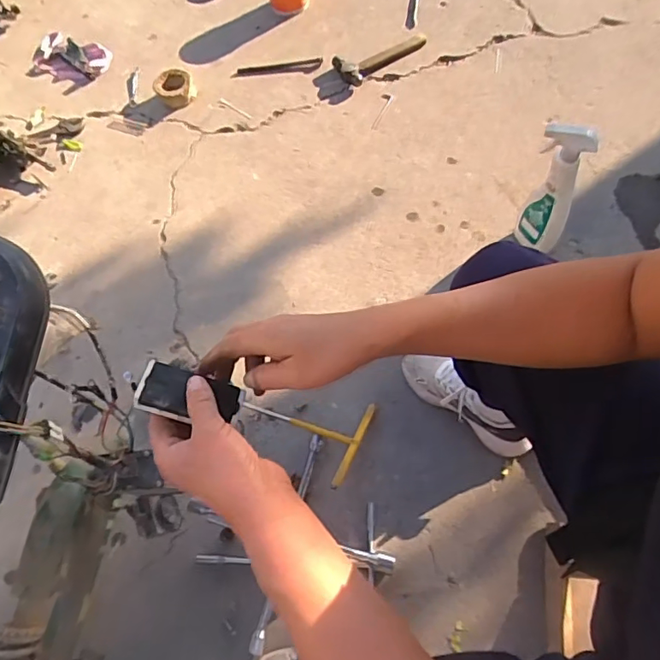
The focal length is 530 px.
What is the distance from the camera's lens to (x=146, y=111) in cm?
131.6

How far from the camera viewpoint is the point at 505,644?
2.523 feet

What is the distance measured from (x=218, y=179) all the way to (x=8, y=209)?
49.7 centimetres

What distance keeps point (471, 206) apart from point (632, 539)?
0.803m

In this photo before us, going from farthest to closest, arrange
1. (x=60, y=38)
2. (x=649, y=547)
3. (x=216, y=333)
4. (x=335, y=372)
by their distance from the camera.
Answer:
(x=60, y=38) > (x=216, y=333) > (x=335, y=372) > (x=649, y=547)

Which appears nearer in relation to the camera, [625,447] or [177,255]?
[625,447]

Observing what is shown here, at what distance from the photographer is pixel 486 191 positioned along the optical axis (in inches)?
44.74

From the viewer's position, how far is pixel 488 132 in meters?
1.174

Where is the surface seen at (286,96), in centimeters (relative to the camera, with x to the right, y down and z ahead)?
(-10.7, -57.9, 129.8)

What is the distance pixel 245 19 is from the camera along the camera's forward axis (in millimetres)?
1438

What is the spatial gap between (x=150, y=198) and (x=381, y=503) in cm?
84.0

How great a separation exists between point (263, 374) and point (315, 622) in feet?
0.598

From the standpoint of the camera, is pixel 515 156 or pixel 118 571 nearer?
pixel 118 571

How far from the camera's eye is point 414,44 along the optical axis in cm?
132.7

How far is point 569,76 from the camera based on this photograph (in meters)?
1.234

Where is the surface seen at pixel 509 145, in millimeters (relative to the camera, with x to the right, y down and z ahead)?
(399, -409, 1163)

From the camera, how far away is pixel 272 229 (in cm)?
115.3

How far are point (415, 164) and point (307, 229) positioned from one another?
0.980 ft

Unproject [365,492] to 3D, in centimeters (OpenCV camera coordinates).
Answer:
(6.0, 27.5, 89.3)

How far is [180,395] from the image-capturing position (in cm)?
42.3

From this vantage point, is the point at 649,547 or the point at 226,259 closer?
the point at 649,547

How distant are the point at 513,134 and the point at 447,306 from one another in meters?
0.909

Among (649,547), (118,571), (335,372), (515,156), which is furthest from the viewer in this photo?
(515,156)
